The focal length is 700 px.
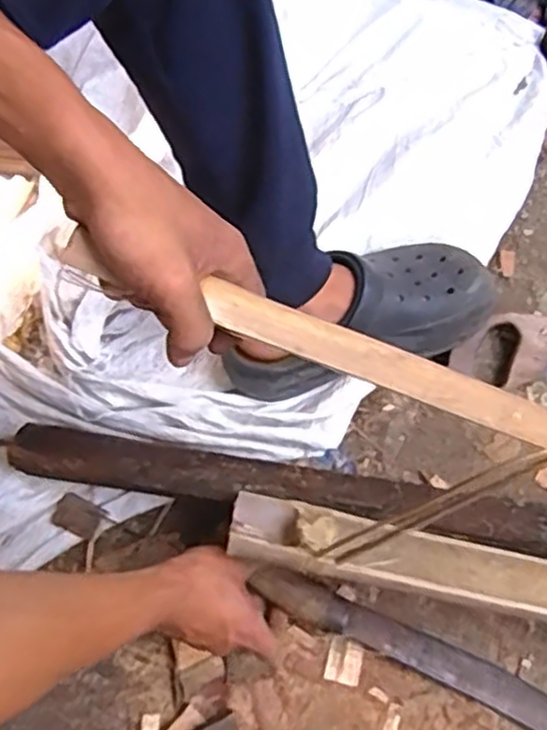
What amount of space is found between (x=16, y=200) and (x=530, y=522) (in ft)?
2.107

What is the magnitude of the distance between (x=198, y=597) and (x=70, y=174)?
350 mm

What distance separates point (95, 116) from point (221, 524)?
0.457m

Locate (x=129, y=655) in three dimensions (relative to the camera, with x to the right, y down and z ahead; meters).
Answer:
(-0.121, 0.239, 0.685)

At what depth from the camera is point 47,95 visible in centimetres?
33.2

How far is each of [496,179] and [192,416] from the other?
1.416 feet

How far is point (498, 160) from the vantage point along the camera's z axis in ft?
2.564

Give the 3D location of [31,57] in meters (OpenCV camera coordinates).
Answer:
(-0.121, -0.154, 0.334)

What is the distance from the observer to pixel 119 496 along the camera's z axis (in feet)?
2.368

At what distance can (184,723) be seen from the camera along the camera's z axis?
2.180ft

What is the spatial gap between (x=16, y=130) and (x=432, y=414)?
1.682ft

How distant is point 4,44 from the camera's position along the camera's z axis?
33.2 cm

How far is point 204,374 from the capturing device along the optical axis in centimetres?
73.7

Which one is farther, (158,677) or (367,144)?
(367,144)

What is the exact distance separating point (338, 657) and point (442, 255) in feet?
1.222

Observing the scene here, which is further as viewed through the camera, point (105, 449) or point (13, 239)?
point (13, 239)

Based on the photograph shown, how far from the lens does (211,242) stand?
36.6 centimetres

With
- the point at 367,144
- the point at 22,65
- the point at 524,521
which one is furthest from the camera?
the point at 367,144

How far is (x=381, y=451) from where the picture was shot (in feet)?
2.376

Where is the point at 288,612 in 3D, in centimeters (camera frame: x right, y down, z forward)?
(1.6, 20.0, 65.8)

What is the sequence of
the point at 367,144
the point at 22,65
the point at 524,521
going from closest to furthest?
the point at 22,65 < the point at 524,521 < the point at 367,144

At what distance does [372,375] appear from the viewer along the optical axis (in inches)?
15.35
